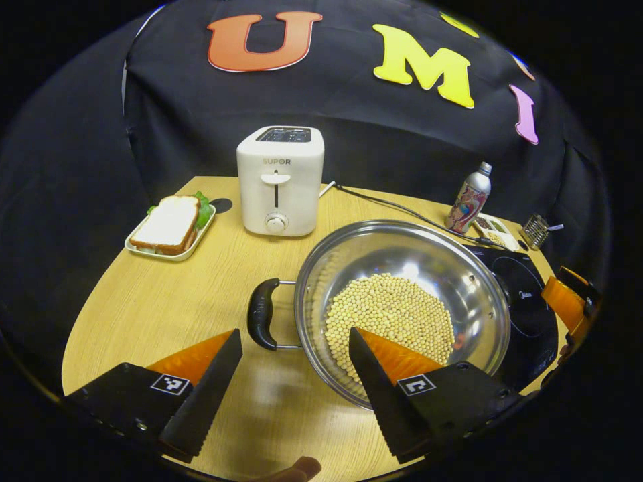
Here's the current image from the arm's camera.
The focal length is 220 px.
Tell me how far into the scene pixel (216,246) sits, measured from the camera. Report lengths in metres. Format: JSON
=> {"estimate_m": 0.284}
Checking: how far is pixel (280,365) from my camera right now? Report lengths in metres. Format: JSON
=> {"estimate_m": 0.172}
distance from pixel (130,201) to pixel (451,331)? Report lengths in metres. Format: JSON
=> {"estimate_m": 0.782}
